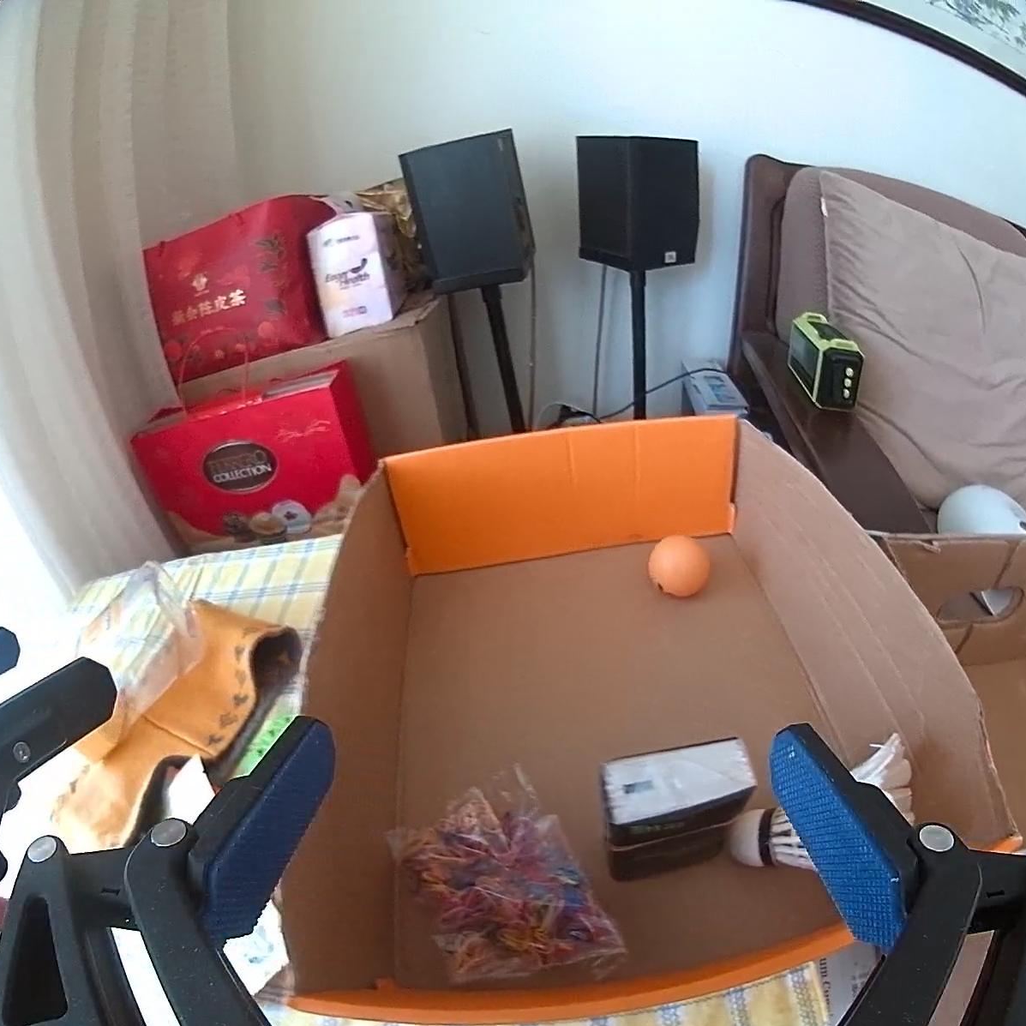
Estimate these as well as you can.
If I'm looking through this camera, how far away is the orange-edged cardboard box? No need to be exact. 343 mm
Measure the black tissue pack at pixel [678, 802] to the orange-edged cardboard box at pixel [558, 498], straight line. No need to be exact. 224 mm
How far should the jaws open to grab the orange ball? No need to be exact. 40 mm
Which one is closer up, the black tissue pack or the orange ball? The black tissue pack
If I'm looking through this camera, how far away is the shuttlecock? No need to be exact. 184 mm
